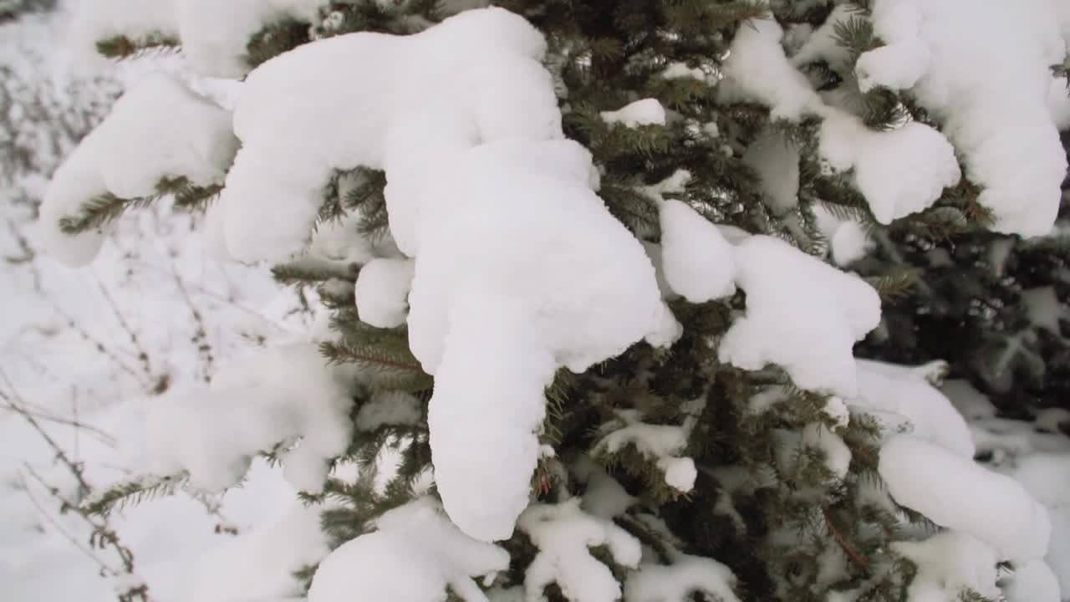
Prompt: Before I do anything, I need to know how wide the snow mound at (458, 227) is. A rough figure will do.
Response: 50 cm.

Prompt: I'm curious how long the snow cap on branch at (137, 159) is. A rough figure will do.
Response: 27 cm.

